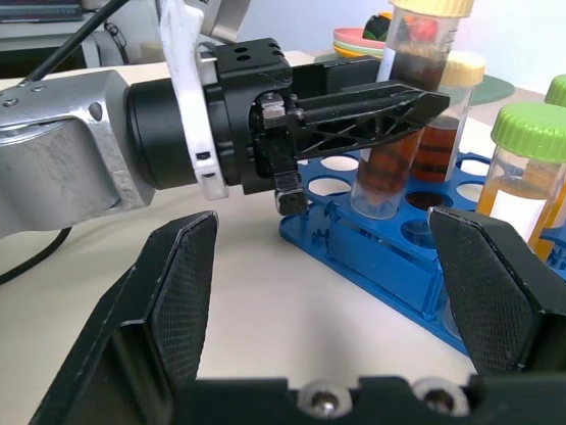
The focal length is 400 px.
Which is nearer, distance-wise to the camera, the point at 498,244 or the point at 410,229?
the point at 498,244

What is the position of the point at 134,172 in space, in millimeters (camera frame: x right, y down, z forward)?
(-59, -16, 162)

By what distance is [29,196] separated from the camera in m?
0.152

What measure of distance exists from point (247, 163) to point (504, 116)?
0.100 m

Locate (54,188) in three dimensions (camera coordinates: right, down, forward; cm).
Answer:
(-8.6, -0.9, 15.2)

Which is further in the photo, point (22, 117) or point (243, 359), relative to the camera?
point (243, 359)

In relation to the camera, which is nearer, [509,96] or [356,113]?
[356,113]

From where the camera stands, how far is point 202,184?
163 millimetres

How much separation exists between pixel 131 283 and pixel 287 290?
0.164m

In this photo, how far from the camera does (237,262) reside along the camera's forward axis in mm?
246

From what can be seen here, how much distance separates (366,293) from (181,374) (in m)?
0.170

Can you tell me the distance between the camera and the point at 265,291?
0.743 feet

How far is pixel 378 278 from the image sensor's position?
0.696 feet

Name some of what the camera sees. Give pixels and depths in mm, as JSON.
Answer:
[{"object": "blue rack", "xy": [395, 242], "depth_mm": 196}]

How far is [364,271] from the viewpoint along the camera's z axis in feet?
0.716

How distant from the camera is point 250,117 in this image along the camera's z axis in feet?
0.514

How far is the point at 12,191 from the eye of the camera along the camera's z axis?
0.151 meters

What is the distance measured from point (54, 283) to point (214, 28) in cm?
16.7
